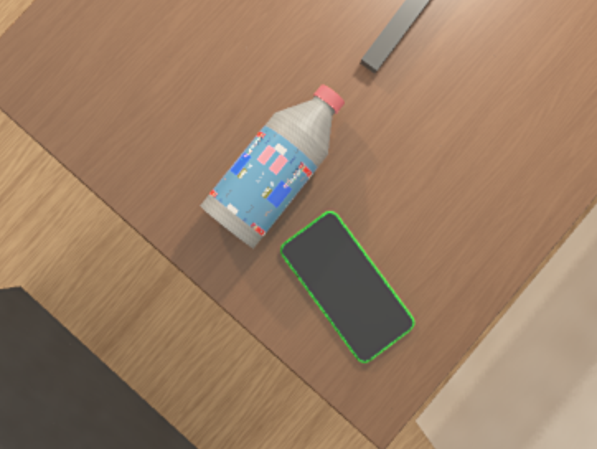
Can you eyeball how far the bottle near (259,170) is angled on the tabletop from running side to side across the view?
Roughly 52°
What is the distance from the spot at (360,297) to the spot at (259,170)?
Roughly 16.8 cm
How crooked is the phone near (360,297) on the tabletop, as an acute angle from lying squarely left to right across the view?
Roughly 54°
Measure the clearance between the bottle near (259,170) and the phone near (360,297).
Roughly 2.6 cm
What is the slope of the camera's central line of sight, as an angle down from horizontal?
Roughly 88°
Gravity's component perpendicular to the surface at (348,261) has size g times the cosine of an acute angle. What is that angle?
Roughly 0°
